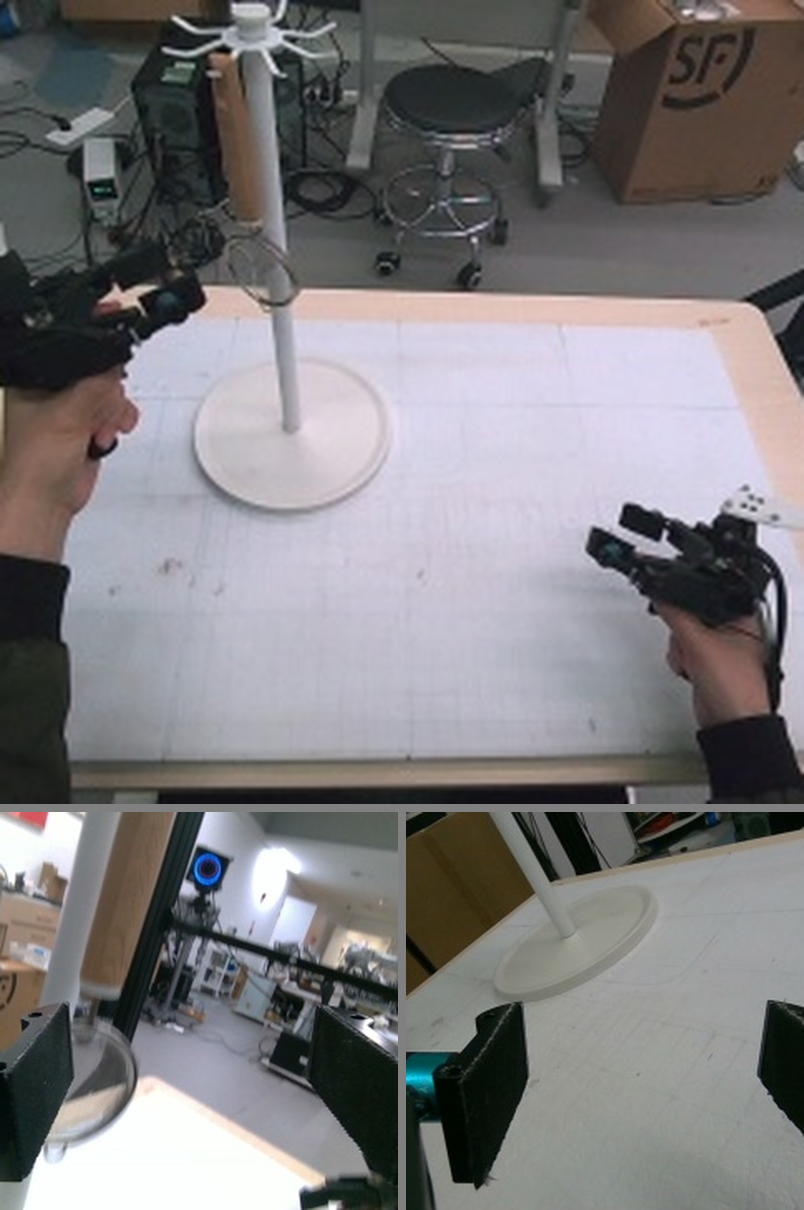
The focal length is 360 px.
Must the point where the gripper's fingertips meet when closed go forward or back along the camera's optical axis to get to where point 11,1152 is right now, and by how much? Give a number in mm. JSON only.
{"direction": "back", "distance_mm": 45}

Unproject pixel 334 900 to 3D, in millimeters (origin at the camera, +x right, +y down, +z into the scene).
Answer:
(1933, -1600, 5466)

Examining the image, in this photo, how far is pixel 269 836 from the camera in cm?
568.1

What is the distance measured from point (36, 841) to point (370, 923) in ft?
14.754

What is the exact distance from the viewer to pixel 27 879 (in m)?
2.769

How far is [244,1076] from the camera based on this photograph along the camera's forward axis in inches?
120.20

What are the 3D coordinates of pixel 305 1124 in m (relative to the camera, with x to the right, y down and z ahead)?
(0.719, 0.776, 2.555)

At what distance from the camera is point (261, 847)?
566.7 centimetres

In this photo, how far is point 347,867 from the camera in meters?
5.351

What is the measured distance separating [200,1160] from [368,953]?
2.856m

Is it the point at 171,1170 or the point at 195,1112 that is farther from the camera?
the point at 195,1112

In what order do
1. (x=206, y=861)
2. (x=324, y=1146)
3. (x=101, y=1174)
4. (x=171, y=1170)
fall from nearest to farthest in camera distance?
(x=101, y=1174) < (x=171, y=1170) < (x=206, y=861) < (x=324, y=1146)

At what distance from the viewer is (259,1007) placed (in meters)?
5.173

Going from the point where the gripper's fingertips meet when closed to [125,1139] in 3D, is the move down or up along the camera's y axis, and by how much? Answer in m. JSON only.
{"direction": "down", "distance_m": 0.196}

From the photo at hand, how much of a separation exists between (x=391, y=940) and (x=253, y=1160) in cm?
541.2

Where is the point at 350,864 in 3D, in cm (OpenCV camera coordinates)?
(211.1, -206.8, 532.8)

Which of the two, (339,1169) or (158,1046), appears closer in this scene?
(339,1169)

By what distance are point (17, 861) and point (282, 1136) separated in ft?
9.018

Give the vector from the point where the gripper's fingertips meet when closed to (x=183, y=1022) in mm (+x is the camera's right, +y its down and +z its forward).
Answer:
(-181, 111, 3884)

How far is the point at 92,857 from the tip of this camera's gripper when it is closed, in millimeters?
110

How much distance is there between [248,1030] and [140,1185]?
13.452ft

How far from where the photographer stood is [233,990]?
17.909 feet

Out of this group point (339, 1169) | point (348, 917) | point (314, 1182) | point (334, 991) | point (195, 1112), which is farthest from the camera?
point (348, 917)

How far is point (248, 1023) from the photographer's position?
495.0cm

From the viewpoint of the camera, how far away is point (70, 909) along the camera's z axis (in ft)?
0.572

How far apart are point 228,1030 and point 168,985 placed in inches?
33.89

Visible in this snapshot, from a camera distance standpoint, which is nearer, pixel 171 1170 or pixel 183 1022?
pixel 171 1170
